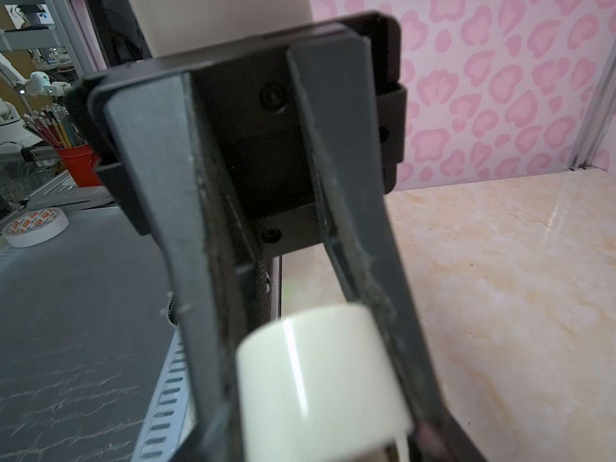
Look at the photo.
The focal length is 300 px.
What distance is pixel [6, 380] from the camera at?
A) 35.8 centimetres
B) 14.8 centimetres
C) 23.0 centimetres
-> A) 35.8 centimetres
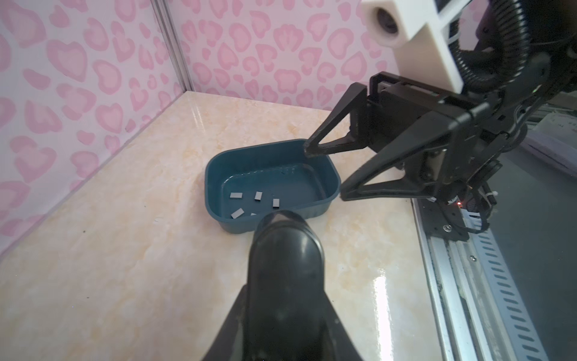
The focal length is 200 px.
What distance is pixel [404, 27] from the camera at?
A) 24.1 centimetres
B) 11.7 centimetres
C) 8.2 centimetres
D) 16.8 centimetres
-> B) 11.7 centimetres
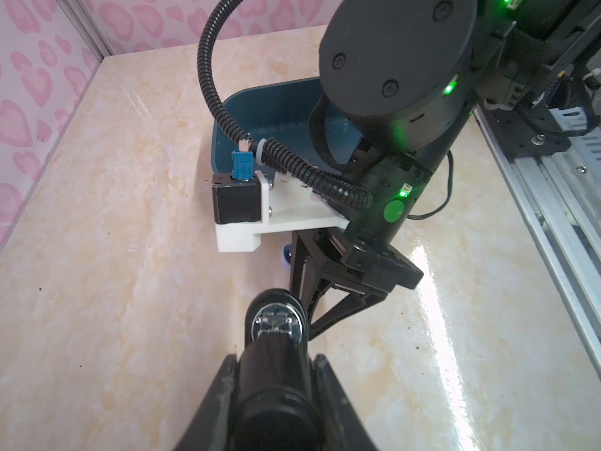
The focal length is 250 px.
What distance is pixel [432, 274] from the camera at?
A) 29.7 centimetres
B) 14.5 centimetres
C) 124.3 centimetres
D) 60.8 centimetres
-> A) 29.7 centimetres
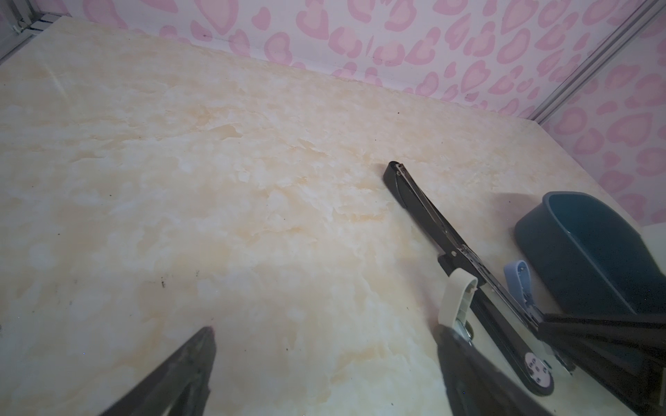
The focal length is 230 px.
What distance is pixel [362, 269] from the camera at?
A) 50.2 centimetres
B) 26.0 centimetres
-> B) 26.0 centimetres
